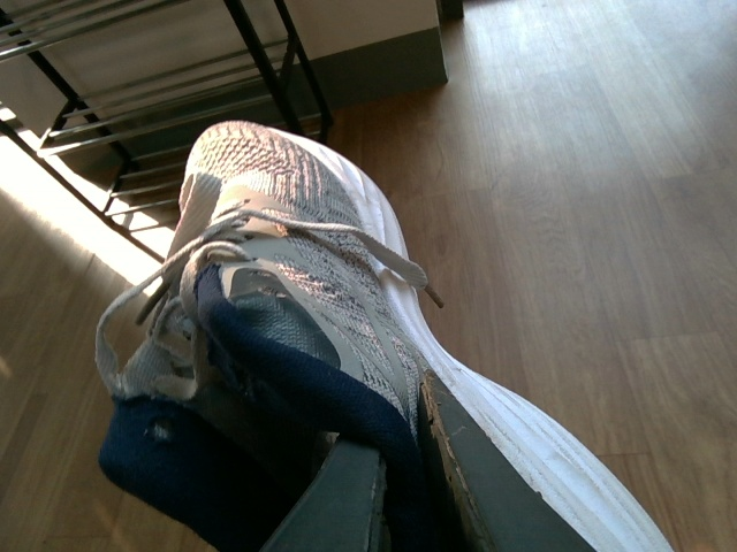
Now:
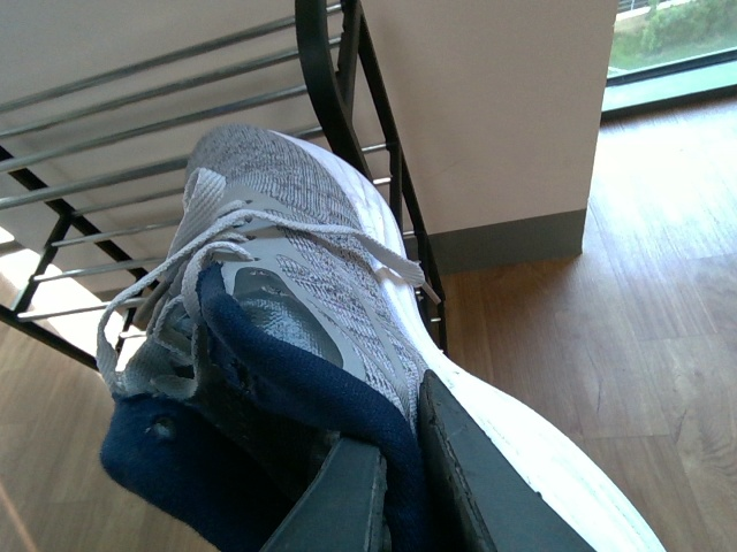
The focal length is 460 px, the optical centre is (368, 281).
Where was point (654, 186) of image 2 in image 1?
hidden
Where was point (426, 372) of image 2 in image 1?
on the gripper
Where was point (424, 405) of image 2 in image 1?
on the gripper
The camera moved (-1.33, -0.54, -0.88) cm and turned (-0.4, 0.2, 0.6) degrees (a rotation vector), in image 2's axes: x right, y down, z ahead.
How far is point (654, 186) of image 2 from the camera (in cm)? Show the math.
In image 1: hidden, so can't triangulate
Estimated depth ≈ 80.1 cm
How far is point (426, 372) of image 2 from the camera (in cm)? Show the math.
In image 1: it moves with the camera, so can't triangulate
Estimated depth ≈ 9.7 cm
